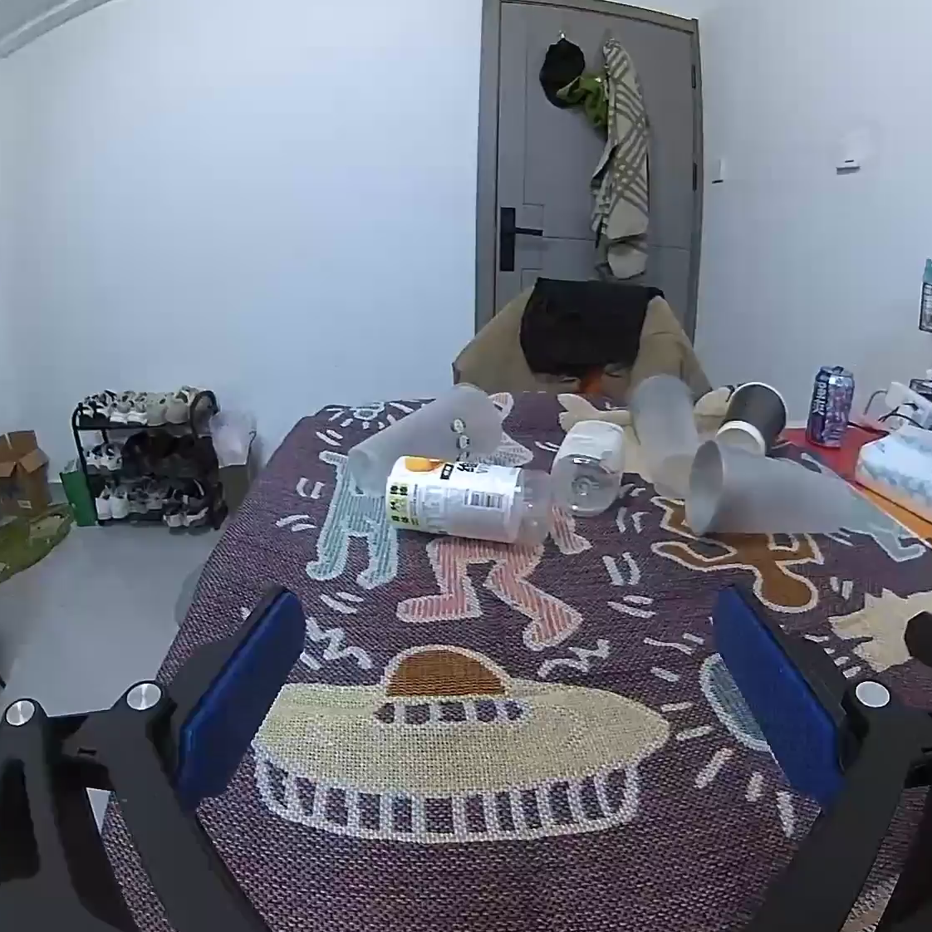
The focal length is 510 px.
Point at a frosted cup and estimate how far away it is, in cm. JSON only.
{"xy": [462, 425], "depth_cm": 52.8}
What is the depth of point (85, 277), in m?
1.494
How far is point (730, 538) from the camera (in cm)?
42.6
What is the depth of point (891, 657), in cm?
26.3
